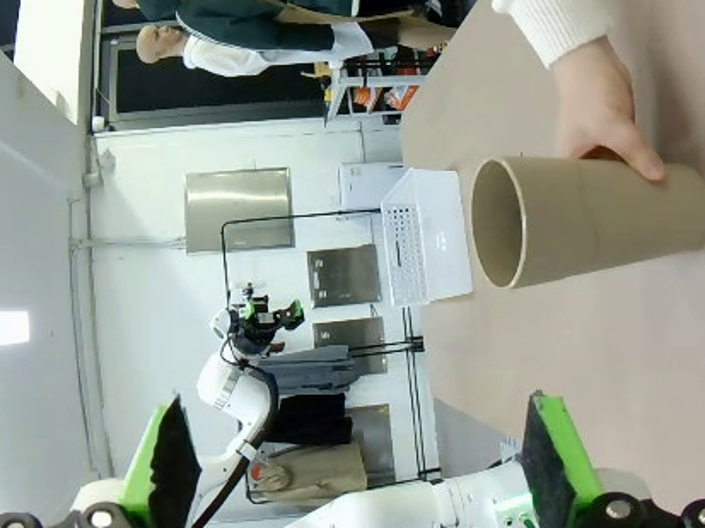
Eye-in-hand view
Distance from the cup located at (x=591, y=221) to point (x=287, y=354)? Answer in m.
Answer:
3.87
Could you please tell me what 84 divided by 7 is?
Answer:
12
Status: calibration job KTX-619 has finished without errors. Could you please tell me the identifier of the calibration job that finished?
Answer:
KTX-619
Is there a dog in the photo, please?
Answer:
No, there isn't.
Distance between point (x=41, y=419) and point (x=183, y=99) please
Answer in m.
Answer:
2.41
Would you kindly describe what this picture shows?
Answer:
A sideways view from a robot's gripper shows a hand holding a tan cylindrical container on a table, with a white basket, another robot arm, hanging clothes and people in the background.
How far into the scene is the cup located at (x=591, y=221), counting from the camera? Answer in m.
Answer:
0.37
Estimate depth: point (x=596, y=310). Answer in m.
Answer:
0.57
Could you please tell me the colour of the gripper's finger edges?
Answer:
Bright green
